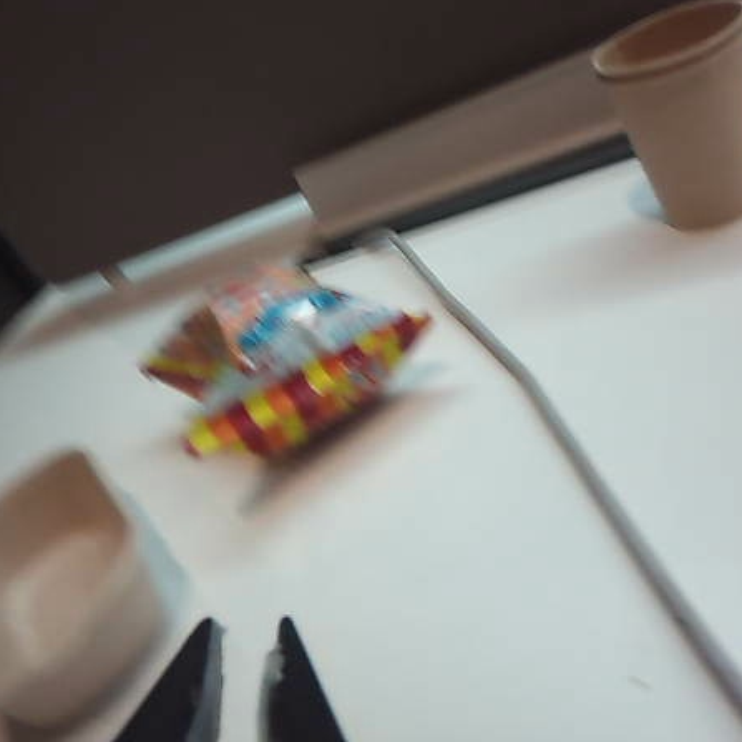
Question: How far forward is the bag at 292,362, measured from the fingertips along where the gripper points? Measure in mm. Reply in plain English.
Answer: Along the tool axis, the bag at 292,362 sits beyond the tool tip by 269 mm.

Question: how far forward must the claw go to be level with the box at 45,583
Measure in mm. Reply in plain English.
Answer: Along where the gripper points, the separation between its tips and the box at 45,583 is 252 mm.

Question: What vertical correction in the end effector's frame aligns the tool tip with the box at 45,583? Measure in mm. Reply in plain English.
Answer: The up/down move of the end effector in its own frame that lines it up with the box at 45,583 is 287 mm down.

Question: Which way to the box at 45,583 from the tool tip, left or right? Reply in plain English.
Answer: Aligning the TCP with the box at 45,583 requires a shift to the left.

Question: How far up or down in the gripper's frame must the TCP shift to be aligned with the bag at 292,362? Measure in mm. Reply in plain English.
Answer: The up/down offset of the bag at 292,362 from the tool axis, in the gripper's frame, is 135 mm down.

